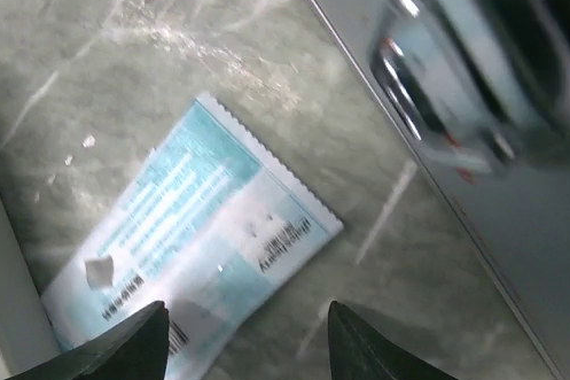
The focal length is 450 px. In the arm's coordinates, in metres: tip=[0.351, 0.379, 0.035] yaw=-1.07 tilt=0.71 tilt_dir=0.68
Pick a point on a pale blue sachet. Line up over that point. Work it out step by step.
Pale blue sachet: at (197, 241)
Going straight down, the gripper lands at: (248, 309)
Offset right in the picture ≈ -0.017 m
Offset up in the picture ≈ 0.023 m
Picture right, in the arm's axes = (cos(yaw), sin(yaw)) = (cos(-1.07), sin(-1.07)) = (0.480, -0.877)
Picture up, in the arm's axes = (-sin(yaw), cos(yaw)) = (0.877, 0.480)
Move = offset right × picture right + offset up × picture up = -0.017 × (0.480, -0.877) + 0.023 × (0.877, 0.480) = (0.012, 0.026) m
New position = tip + move = (0.351, 0.379) + (0.012, 0.026) = (0.363, 0.405) m
Length of the move = √(0.012² + 0.026²) = 0.029 m
Lined up to begin with (within 0.02 m)? 0.029 ≥ 0.02, so no
